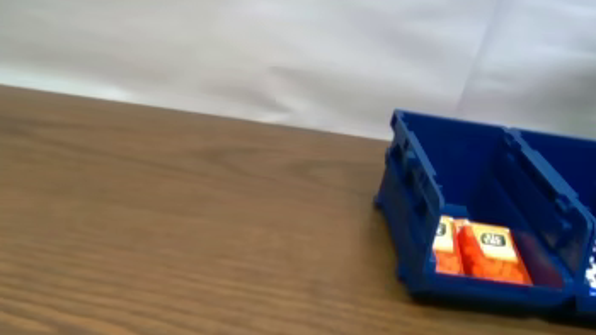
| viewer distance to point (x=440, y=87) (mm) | 590 |
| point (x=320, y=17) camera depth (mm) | 555 |
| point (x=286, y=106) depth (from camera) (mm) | 595 |
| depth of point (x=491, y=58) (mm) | 580 |
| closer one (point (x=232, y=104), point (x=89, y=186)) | point (x=89, y=186) |
